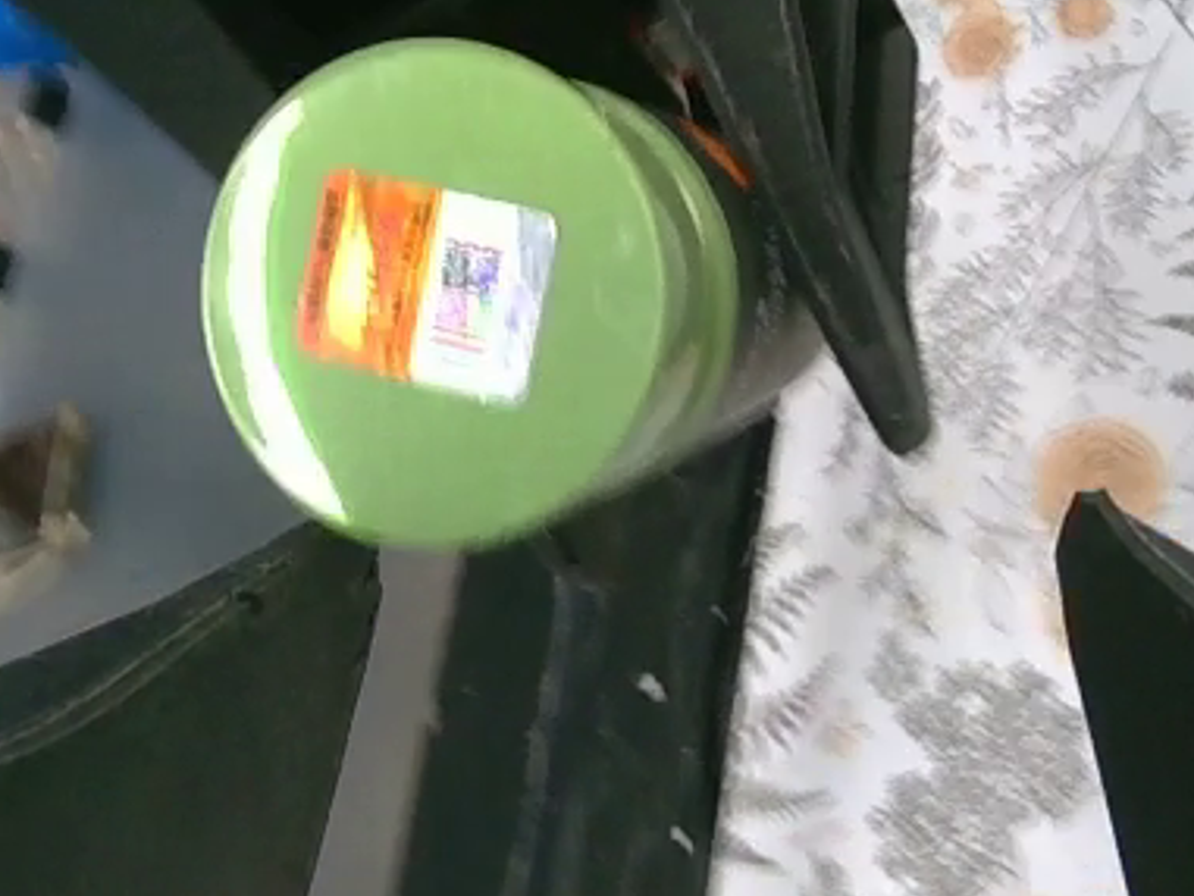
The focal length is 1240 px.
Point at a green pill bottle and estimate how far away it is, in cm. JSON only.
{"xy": [496, 292], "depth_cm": 11.8}
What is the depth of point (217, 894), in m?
0.104
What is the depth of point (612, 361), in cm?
11.7
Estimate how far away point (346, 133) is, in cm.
12.2
